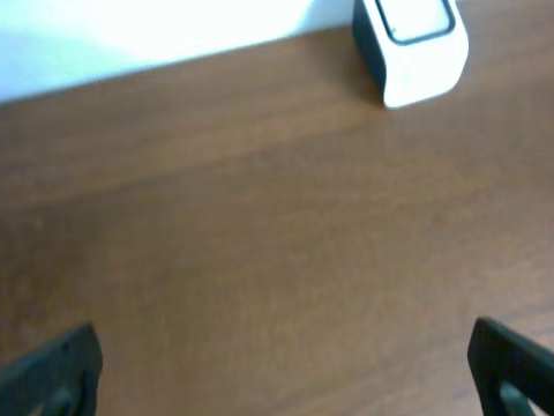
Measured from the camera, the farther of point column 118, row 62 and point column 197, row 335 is point column 118, row 62.
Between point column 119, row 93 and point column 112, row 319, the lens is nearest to point column 112, row 319.
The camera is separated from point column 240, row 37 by 0.454 m.
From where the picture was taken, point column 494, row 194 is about 0.354 m away.
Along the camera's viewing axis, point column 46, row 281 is 0.344 m out.
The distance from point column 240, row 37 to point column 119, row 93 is 0.157 m.
